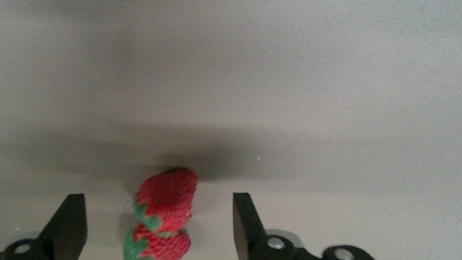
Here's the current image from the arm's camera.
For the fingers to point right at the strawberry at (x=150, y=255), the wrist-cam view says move down.
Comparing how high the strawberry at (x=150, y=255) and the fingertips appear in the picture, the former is lower.
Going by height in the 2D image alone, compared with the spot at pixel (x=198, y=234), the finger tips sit higher.
